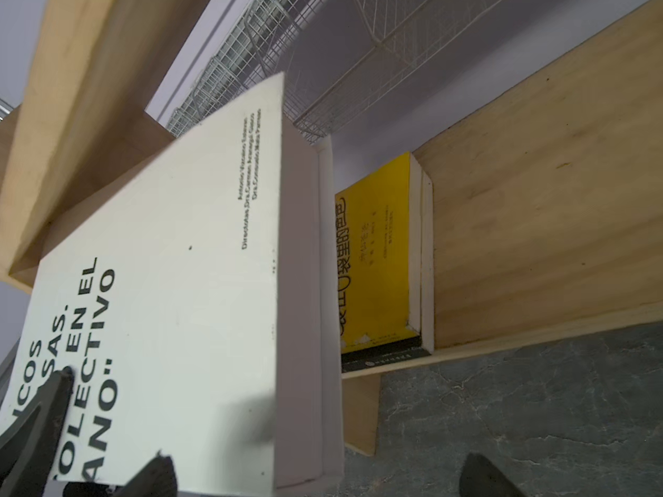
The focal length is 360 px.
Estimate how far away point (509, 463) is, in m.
0.343
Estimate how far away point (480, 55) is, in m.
0.414
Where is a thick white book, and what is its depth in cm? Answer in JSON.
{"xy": [186, 305], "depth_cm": 14.8}
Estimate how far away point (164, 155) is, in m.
0.196
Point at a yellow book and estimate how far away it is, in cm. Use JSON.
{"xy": [386, 207], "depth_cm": 26.1}
